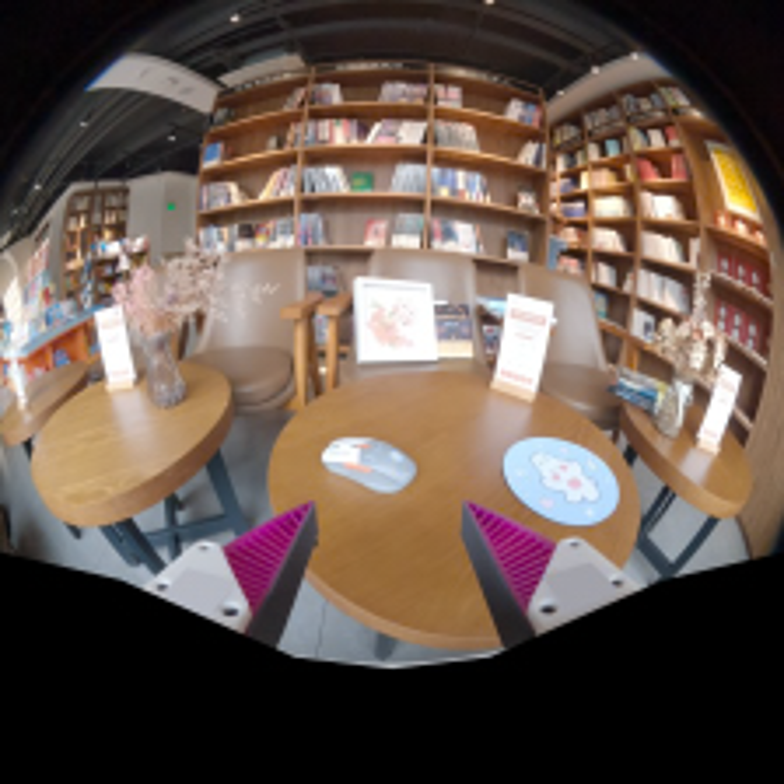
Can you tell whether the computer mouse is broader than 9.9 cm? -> No.
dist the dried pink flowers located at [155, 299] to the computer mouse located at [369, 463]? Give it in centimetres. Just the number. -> 45.9
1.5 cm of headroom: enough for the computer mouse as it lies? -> No.
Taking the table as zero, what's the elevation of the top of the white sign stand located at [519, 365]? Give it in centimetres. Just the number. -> 20.1
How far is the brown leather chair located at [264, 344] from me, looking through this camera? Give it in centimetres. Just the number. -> 116.3
